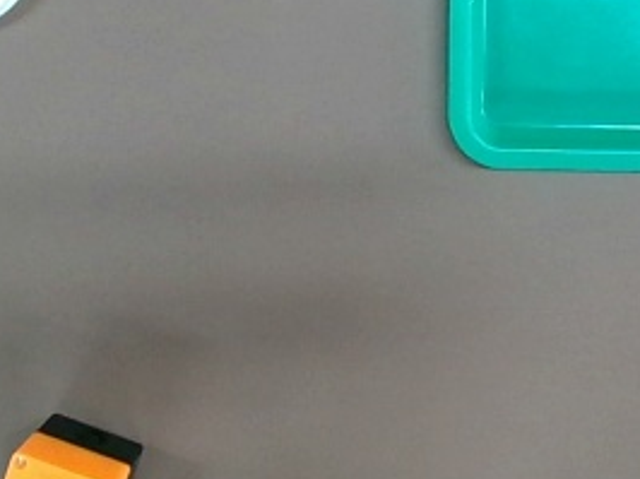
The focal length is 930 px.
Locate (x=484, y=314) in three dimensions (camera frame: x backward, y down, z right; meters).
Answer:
(-0.649, 0.052, 0.117)

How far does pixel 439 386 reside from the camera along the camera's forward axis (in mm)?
666

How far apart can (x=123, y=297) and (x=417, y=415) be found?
224 millimetres

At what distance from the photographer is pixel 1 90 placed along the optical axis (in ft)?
2.169

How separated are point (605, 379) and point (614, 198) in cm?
13.0

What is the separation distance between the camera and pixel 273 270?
66.4cm

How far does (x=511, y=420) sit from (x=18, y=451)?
1.185 feet

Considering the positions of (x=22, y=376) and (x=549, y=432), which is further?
(x=22, y=376)

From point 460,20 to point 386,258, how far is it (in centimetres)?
17.3

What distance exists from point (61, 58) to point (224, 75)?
11.2cm

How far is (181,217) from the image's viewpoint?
66.4 cm

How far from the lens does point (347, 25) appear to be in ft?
2.025

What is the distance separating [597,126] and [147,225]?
1.040ft

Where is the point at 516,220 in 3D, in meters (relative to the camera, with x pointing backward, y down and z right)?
(-0.631, -0.013, 0.135)

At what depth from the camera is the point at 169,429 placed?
2.305ft

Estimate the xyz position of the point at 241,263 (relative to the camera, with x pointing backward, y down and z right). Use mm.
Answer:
(-666, 16, -52)

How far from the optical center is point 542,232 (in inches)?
24.80

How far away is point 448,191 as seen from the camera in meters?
0.633

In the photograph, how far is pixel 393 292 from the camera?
65.5 cm
